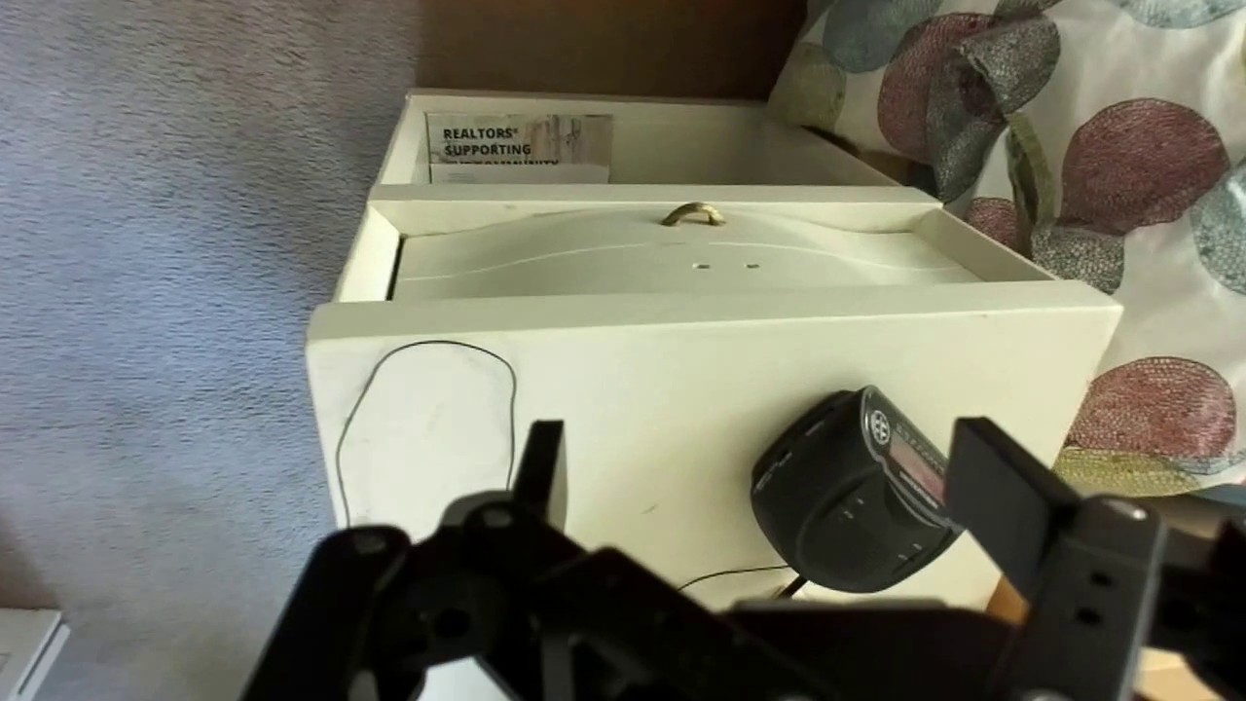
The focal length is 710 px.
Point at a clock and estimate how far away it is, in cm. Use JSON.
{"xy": [848, 501], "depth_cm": 39.2}
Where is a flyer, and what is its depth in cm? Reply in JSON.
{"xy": [517, 141], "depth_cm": 91.3}
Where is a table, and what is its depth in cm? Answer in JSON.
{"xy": [632, 410], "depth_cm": 39.0}
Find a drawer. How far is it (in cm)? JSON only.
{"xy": [585, 259], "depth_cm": 49.7}
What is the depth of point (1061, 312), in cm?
41.7
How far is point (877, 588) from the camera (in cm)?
43.9
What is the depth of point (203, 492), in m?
1.129
